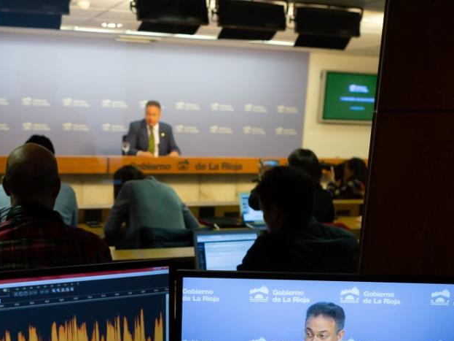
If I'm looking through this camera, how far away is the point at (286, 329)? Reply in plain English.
The range from the camera to the point at (286, 329) is 1.90 meters.

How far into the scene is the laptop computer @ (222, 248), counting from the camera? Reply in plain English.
The image puts the laptop computer @ (222, 248) at a depth of 3.70 meters.

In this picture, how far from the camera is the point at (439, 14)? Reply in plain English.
The point at (439, 14) lies at roughly 1.95 meters from the camera.

